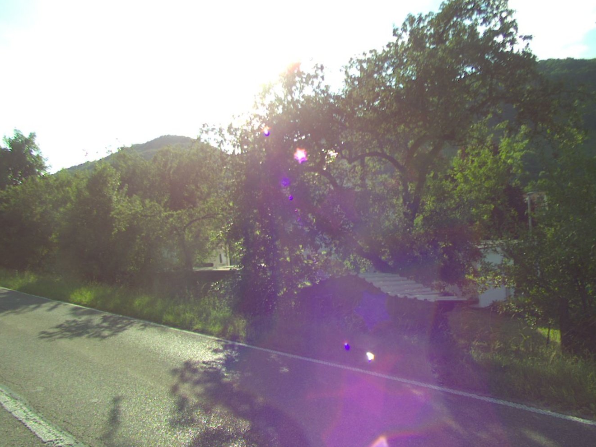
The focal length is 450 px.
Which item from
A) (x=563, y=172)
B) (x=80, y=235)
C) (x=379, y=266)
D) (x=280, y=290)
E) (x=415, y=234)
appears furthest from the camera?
(x=80, y=235)

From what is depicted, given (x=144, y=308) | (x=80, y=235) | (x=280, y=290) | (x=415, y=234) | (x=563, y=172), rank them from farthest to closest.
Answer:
(x=80, y=235), (x=415, y=234), (x=144, y=308), (x=280, y=290), (x=563, y=172)

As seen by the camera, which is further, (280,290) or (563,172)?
(280,290)

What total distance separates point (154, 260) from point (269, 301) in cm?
597

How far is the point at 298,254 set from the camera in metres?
10.2

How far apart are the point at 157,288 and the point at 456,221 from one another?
8.85 metres

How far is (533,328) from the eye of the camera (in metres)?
12.7

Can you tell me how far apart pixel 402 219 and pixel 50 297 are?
9.92 metres

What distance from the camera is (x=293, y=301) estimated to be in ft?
30.9

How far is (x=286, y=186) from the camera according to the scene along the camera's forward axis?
9.05 metres

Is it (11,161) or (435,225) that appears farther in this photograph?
(11,161)

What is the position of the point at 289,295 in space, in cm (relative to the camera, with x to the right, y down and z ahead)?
(-18, 149, 962)

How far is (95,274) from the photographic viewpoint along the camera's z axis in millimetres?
15605

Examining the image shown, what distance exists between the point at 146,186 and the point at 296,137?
15200 mm

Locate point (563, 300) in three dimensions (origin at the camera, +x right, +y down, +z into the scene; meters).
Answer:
(3.81, 1.07, 6.37)

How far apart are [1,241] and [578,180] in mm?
26315

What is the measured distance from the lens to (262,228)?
8.99 metres

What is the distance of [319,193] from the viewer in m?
10.3

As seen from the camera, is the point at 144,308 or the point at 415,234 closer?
the point at 144,308

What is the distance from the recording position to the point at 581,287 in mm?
6107

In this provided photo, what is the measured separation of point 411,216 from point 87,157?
62.2 ft

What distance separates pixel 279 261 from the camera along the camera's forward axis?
395 inches

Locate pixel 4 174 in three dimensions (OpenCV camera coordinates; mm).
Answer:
(-18641, -3020, 29007)
